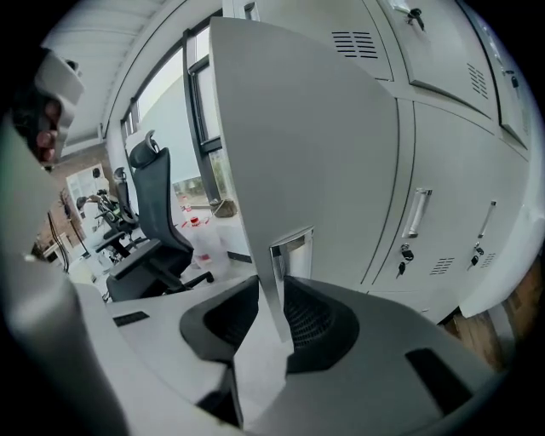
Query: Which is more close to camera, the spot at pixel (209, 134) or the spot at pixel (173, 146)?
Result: spot at pixel (209, 134)
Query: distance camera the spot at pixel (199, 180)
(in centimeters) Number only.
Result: 139.1
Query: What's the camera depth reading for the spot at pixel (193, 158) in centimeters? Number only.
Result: 126.8
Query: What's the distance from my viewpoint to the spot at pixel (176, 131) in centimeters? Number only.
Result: 116.7
